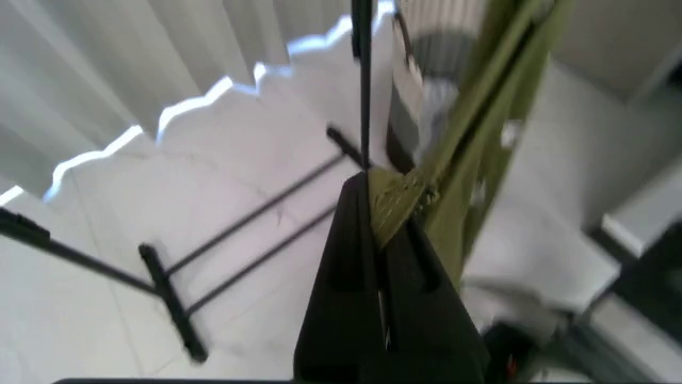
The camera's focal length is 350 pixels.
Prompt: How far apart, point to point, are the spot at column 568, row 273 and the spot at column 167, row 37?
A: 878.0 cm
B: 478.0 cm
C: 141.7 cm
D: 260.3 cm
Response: C: 141.7 cm

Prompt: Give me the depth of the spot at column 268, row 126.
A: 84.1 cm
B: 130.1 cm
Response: B: 130.1 cm

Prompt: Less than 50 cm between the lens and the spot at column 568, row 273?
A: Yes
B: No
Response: B: No

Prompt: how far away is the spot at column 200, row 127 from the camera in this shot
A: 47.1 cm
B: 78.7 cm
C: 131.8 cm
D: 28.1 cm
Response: C: 131.8 cm

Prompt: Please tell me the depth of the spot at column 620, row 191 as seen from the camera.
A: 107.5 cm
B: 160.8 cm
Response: A: 107.5 cm

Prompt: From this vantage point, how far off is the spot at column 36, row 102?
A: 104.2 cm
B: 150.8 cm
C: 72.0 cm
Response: A: 104.2 cm

